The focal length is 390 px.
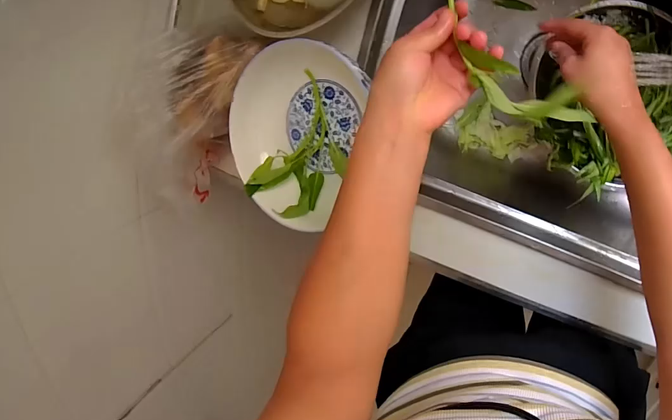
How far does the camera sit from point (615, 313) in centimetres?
40.7

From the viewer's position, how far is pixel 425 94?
12.15 inches

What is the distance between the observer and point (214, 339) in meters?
1.002

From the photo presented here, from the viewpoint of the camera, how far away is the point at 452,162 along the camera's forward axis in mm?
588

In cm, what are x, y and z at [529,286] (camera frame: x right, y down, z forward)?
(24.8, 9.9, 45.2)

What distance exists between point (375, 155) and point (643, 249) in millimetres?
242

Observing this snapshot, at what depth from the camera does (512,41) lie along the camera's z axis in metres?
0.510

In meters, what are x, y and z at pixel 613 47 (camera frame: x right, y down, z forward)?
(0.221, -0.149, 0.250)

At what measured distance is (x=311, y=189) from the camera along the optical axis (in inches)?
20.24

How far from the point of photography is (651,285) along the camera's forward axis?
0.791 feet

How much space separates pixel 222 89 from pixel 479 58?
32.5 centimetres

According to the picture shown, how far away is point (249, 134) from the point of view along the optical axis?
0.532 m

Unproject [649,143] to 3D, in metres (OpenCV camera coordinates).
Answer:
(0.242, -0.061, 0.234)

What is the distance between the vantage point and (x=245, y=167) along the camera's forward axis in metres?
0.545
